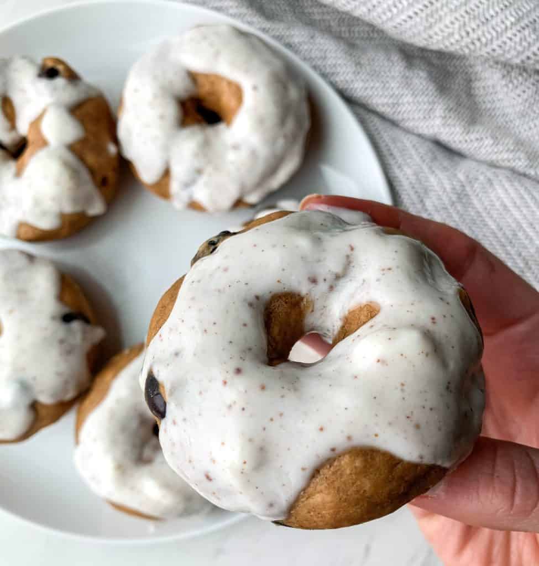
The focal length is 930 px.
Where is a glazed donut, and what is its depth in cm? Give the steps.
Location: (322, 404)
Edges: (141, 376), (481, 367)
Size in the image = sqrt((481 - 141)^2 + (376 - 367)^2) = 340 px
Physical size: about 7.5 cm
Distance from the camera = focal length * physical size / size in the image = 930 * 7.5 / 340 = 20.5 cm
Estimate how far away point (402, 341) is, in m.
0.201
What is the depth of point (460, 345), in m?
0.207
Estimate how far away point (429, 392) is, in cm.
20.1
